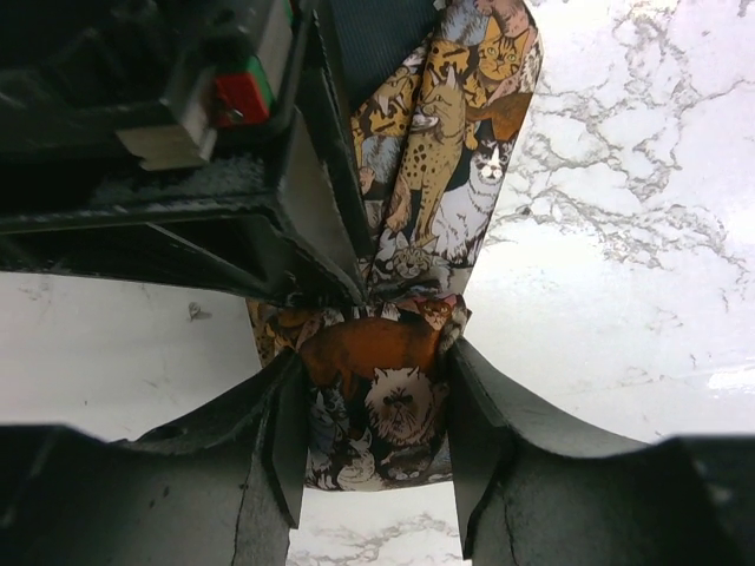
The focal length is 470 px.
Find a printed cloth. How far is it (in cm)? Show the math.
Position in the image: (437, 132)
Opposite edges: (327, 489), (425, 39)
Size in the image = sqrt((425 - 327)**2 + (489 - 39)**2) = 461 px
Real size ~ 13.2 cm
Distance from the camera = focal length * real size / size in the image = 470 * 13.2 / 461 = 13.5 cm
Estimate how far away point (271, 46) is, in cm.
6.5
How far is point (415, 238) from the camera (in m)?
0.15
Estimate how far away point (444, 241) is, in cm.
14.8
